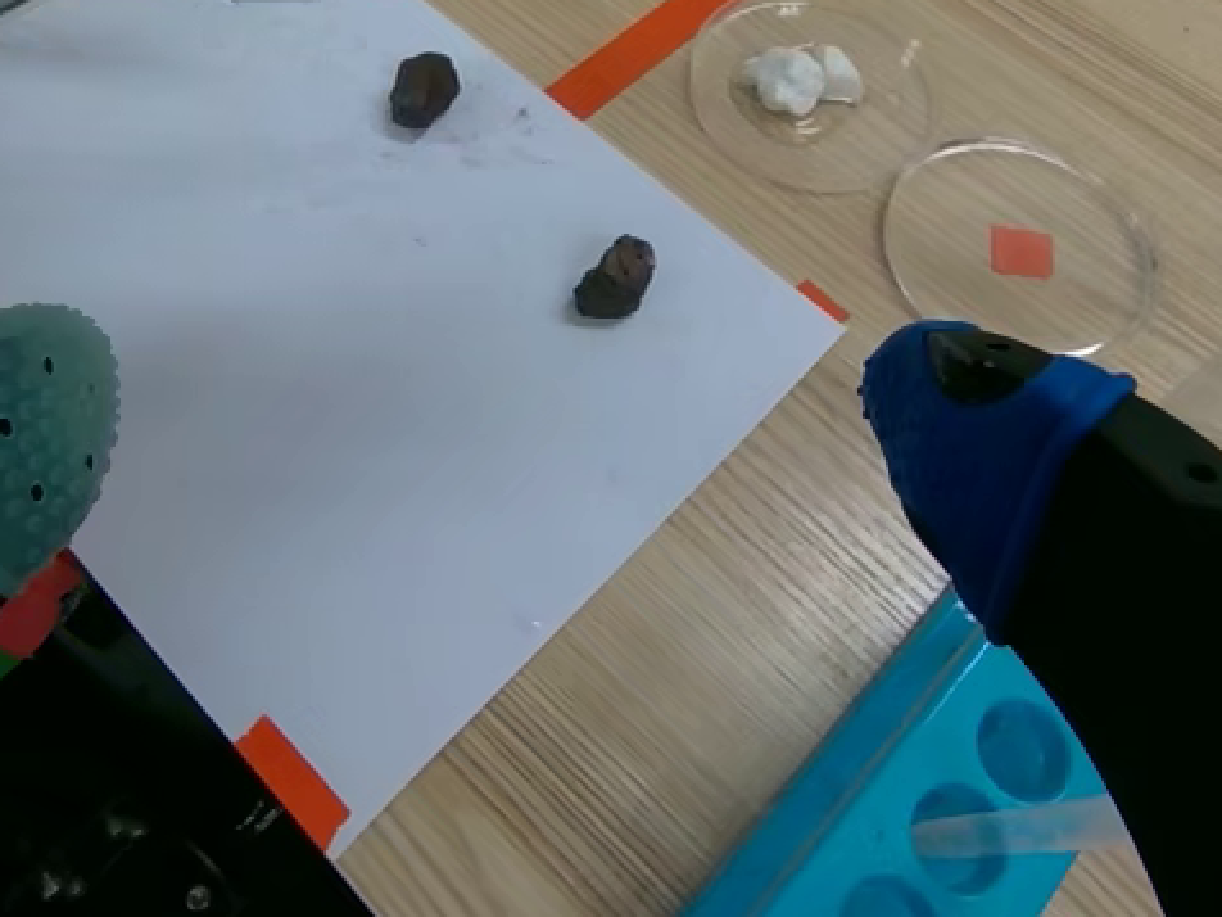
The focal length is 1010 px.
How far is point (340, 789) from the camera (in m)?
0.255
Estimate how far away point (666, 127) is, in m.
0.363
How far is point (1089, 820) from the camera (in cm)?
22.3
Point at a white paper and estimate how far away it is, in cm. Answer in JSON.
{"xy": [386, 463], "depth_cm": 29.7}
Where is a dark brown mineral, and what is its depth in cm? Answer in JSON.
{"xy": [609, 291], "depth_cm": 31.1}
